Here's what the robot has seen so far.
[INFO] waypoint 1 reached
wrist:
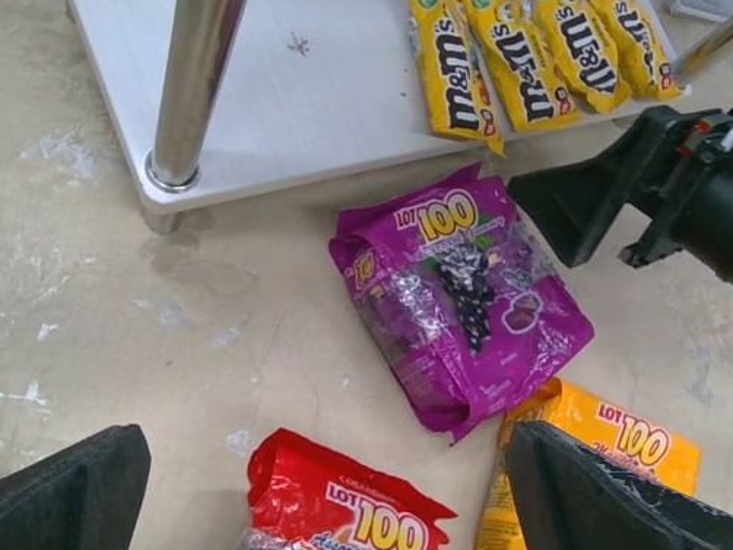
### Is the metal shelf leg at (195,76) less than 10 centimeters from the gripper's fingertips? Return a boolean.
False

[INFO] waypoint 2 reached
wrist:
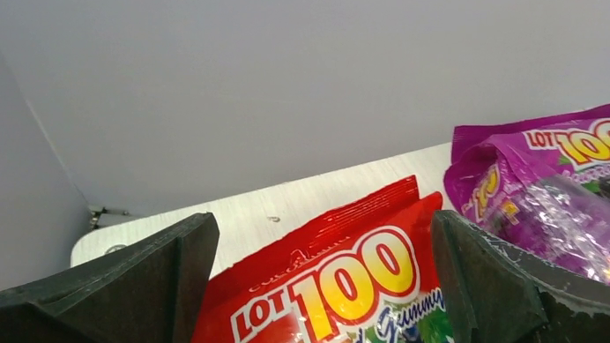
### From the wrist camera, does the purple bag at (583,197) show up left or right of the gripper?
Right

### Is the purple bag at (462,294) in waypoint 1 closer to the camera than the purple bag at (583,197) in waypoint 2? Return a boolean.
False

